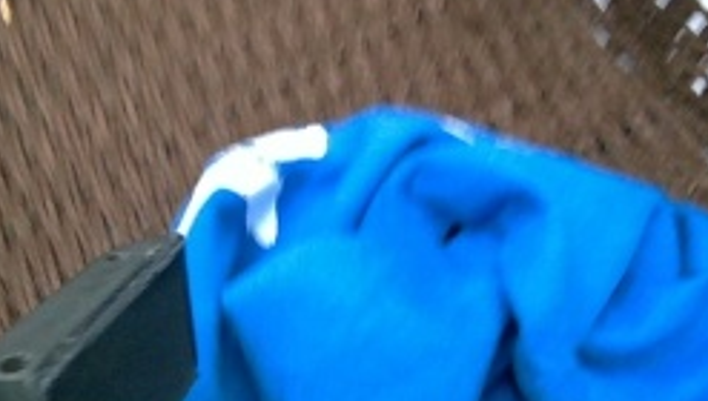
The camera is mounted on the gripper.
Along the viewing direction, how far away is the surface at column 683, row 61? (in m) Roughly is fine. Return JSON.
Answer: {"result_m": 0.18}
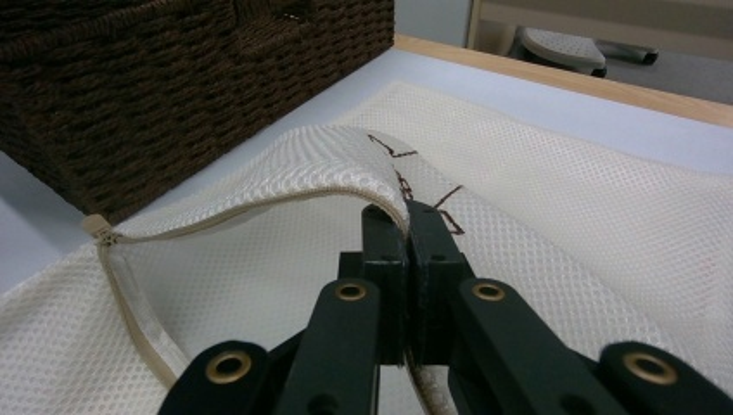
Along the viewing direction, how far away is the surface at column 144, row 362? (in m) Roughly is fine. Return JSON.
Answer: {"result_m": 0.18}
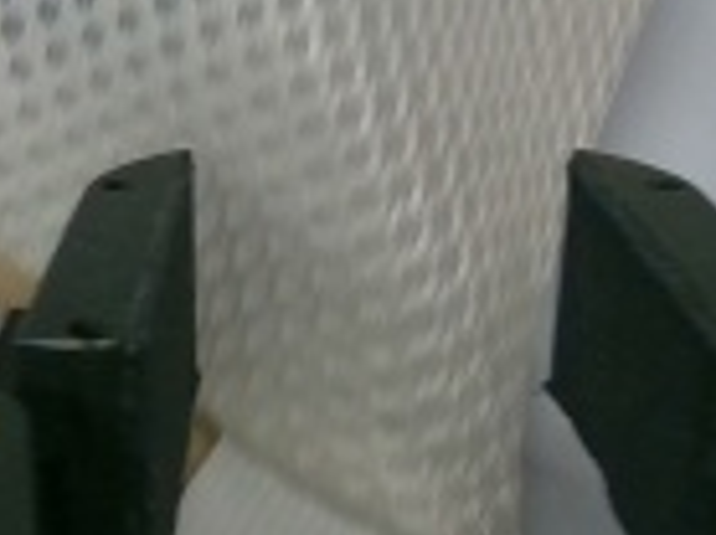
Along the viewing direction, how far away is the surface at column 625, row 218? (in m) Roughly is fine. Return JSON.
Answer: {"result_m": 0.09}
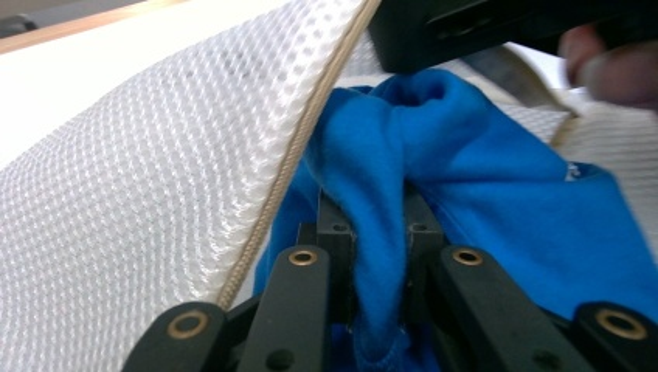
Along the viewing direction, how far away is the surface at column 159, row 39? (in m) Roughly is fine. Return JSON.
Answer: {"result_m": 0.32}
